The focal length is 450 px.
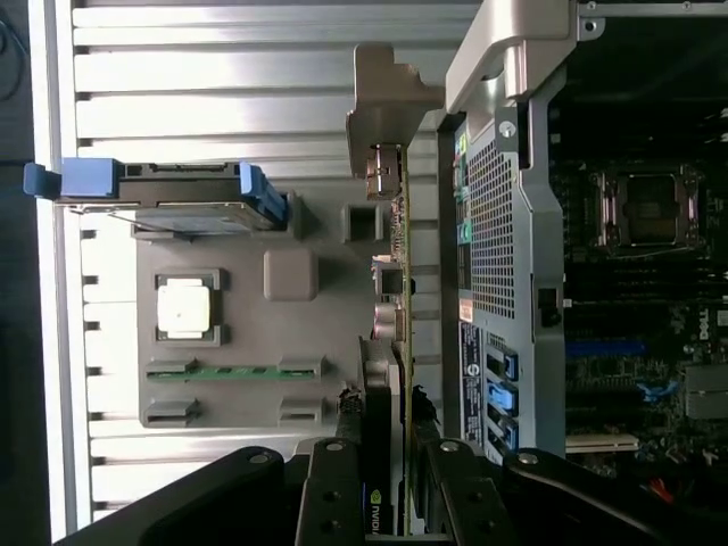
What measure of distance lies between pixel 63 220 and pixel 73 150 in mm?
62

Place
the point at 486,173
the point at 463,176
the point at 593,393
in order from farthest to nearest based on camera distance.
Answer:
the point at 593,393, the point at 463,176, the point at 486,173

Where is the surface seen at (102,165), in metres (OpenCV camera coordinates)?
(-0.136, -0.059, 0.232)

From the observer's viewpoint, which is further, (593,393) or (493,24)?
(593,393)

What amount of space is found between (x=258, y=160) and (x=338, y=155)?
7.0cm

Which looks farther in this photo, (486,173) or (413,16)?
(413,16)

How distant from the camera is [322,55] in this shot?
0.393m

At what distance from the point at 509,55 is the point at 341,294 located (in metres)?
0.226

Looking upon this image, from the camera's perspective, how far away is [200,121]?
0.392m

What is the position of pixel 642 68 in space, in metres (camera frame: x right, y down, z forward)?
(0.197, -0.148, 0.312)

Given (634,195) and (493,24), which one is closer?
(493,24)

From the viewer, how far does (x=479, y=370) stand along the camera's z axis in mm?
382

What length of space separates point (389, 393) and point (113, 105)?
390mm

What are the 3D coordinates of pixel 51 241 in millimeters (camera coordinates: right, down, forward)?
(-274, -32, 390)

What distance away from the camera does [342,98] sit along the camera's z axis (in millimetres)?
394

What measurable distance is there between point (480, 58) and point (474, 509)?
248 mm

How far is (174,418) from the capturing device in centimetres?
36.7

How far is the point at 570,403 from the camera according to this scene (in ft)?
1.258

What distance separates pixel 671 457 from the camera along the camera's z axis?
381 millimetres

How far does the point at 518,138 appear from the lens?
245 mm

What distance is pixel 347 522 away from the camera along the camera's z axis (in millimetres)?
76

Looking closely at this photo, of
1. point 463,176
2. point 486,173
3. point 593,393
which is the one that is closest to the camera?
point 486,173

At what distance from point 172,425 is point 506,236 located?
30.0 centimetres
